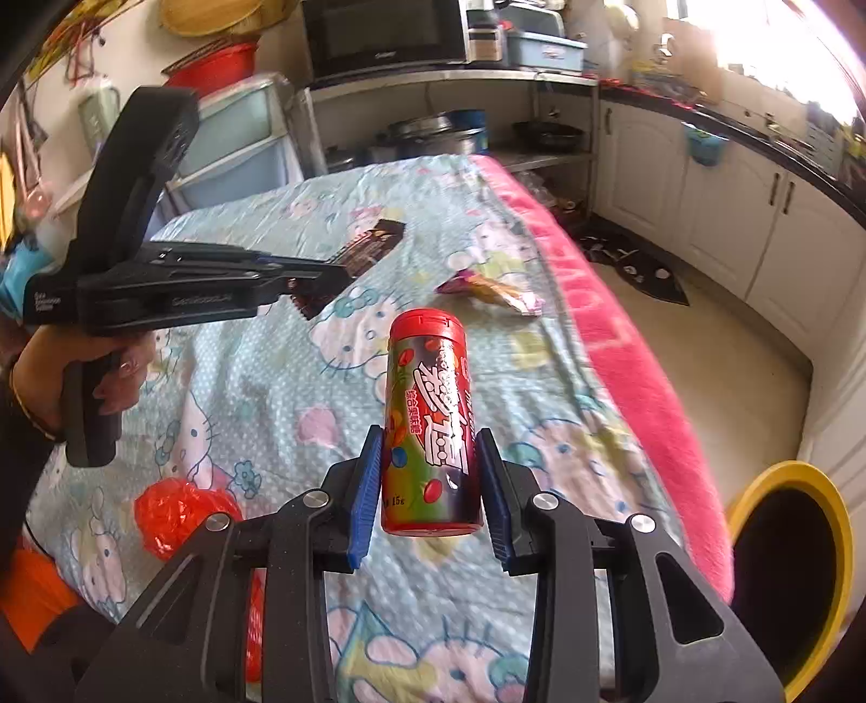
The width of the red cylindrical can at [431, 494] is 31 mm.
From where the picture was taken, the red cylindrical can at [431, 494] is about 95 mm away.
